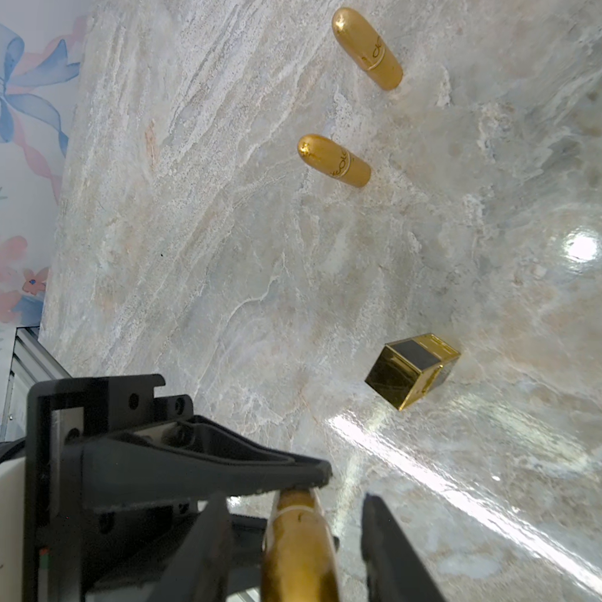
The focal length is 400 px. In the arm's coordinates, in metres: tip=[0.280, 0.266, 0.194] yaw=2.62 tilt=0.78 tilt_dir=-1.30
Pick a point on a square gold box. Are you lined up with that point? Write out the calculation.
Square gold box: at (414, 364)
Spot straight below the gripper: (473, 393)
Offset right in the picture ≈ -0.012 m
Offset up in the picture ≈ 0.023 m
Picture right, in the arm's axes = (cos(yaw), sin(yaw)) = (cos(2.62), sin(2.62)) = (-0.867, 0.498)
Picture up, in the arm's axes = (-sin(yaw), cos(yaw)) = (-0.498, -0.867)
Move = offset right * picture right + offset up * picture up = -0.012 * (-0.867, 0.498) + 0.023 * (-0.498, -0.867) = (-0.001, -0.026) m
Target = tip + move = (0.280, 0.266) + (-0.001, -0.026) = (0.279, 0.240) m
Length of the move = sqrt((-0.001)^2 + (-0.026)^2) = 0.026 m
Lined up (within 0.02 m)? 0.026 >= 0.02, so no
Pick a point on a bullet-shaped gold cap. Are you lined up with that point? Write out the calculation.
Bullet-shaped gold cap: at (354, 33)
Spot straight below the gripper: (473, 393)
Offset right in the picture ≈ -0.045 m
Offset up in the picture ≈ 0.192 m
Picture right, in the arm's axes = (cos(yaw), sin(yaw)) = (cos(2.62), sin(2.62)) = (-0.867, 0.498)
Picture up, in the arm's axes = (-sin(yaw), cos(yaw)) = (-0.498, -0.867)
Move = offset right * picture right + offset up * picture up = -0.045 * (-0.867, 0.498) + 0.192 * (-0.498, -0.867) = (-0.057, -0.189) m
Target = tip + move = (0.280, 0.266) + (-0.057, -0.189) = (0.223, 0.077) m
Length of the move = sqrt((-0.057)^2 + (-0.189)^2) = 0.197 m
Lined up (within 0.02 m)? 0.197 >= 0.02, so no
